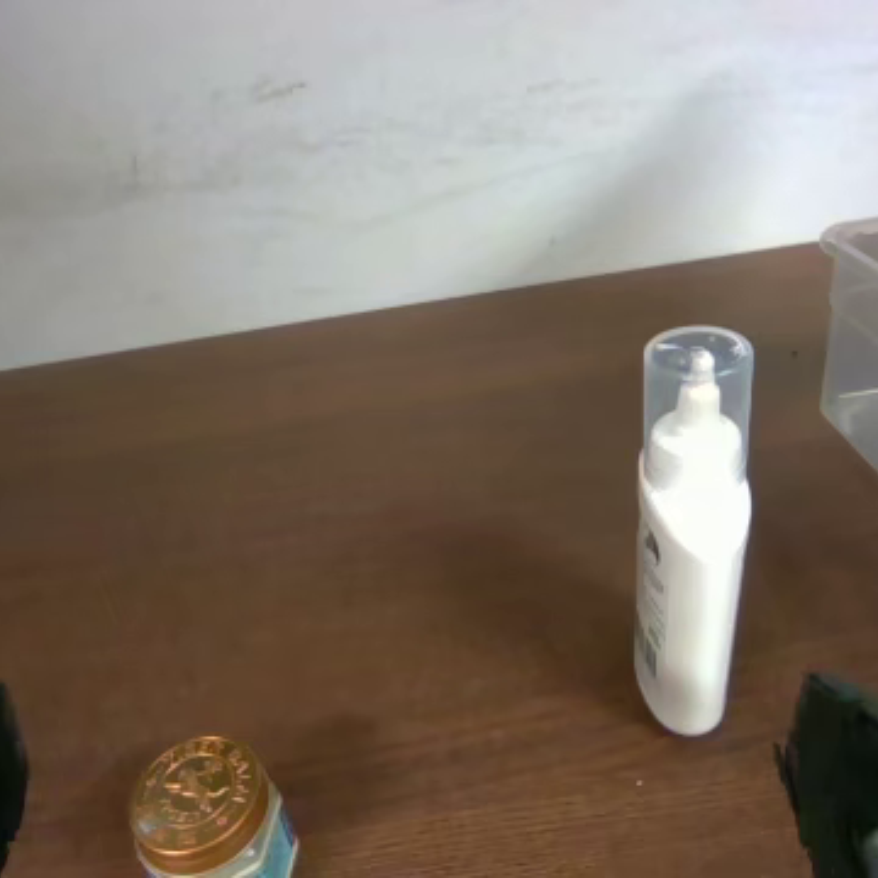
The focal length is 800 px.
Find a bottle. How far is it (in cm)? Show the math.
Pixel: (693, 496)
Edge pixels: (640, 530), (747, 533)
Size in pixels = sqrt((747 - 640)**2 + (533 - 530)**2) = 107 px
Physical size ~ 3.0 cm
Depth = focal length * physical size / size in pixels = 800 * 3.0 / 107 = 22.4 cm
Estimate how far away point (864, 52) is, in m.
0.553
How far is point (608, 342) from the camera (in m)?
0.528
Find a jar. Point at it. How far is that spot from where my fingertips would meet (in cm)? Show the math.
Where the fingertips would meet: at (403, 721), depth ~ 9.5 cm
Jar: at (206, 808), depth ~ 22.0 cm
Ahead = object depth - fingertip depth = 22.0 - 9.5 = 12.5 cm
Right of the fingertips ~ -5.6 cm
Down from the fingertips ~ 6.9 cm
Straight-line distance = sqrt(ahead**2 + right**2 + down**2) = sqrt(12.5**2 + (-5.6)**2 + 6.9**2) = 15.3 cm
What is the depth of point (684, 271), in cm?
61.2
